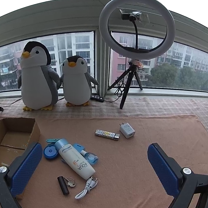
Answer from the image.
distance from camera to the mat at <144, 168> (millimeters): 315
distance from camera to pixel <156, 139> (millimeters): 405
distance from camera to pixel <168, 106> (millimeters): 583
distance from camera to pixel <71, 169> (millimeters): 308
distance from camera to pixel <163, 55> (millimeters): 577
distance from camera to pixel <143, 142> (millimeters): 395
